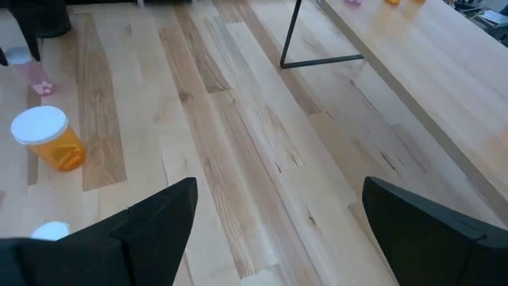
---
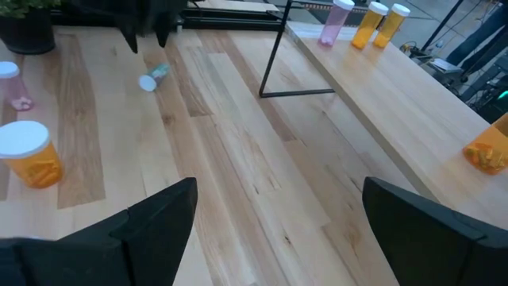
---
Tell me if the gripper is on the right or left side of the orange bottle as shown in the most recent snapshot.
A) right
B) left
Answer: A
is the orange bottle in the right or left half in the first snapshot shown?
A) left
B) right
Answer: A
